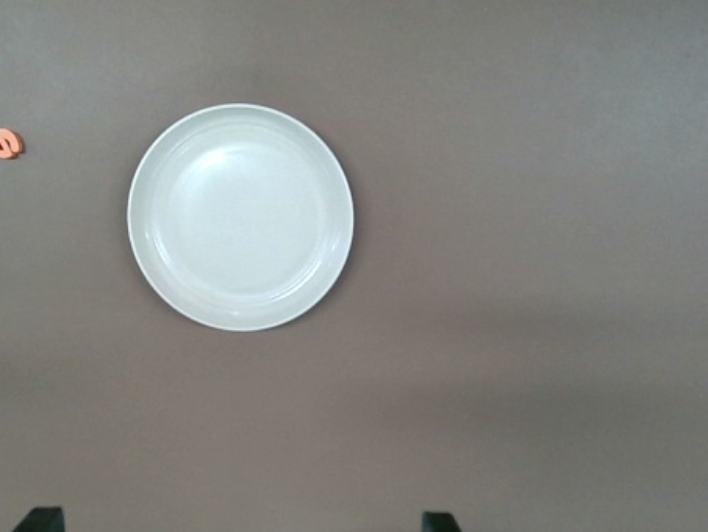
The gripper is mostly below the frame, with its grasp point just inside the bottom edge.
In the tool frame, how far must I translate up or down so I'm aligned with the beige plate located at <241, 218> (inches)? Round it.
4 in up.

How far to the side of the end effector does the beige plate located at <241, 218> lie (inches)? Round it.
1 in left.

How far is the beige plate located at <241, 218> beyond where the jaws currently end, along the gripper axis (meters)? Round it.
0.40 m.

